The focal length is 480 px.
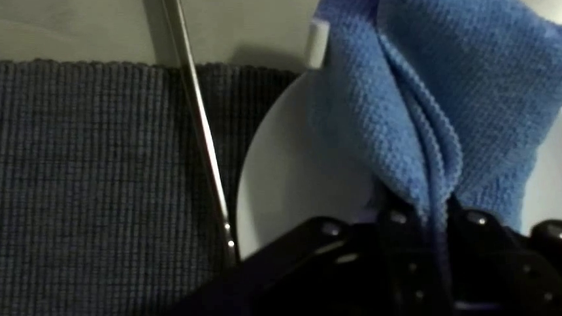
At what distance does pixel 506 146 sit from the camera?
141 millimetres

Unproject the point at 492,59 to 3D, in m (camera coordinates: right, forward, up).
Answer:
(0.061, 0.133, 0.029)

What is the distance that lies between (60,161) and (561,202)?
0.628ft

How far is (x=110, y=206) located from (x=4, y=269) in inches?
1.69

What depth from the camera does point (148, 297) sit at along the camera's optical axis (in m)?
0.184

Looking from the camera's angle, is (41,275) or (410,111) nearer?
(410,111)

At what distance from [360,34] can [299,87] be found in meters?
0.048

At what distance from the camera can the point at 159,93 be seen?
7.53 inches

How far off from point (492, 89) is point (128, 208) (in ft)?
0.445

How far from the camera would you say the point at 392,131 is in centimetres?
12.8

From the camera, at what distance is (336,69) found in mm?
138

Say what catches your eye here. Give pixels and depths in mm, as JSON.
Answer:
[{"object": "white plate", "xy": [288, 169], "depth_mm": 178}, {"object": "fork", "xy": [191, 78], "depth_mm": 190}, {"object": "blue cloth", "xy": [472, 51], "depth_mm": 133}]

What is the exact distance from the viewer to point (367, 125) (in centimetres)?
13.0

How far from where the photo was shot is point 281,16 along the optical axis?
19.7 cm

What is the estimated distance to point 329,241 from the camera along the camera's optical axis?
11.4 centimetres

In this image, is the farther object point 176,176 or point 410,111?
point 176,176

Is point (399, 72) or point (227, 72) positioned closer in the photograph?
point (399, 72)

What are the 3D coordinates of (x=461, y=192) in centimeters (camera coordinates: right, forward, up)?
(5.6, 14.4, -1.1)
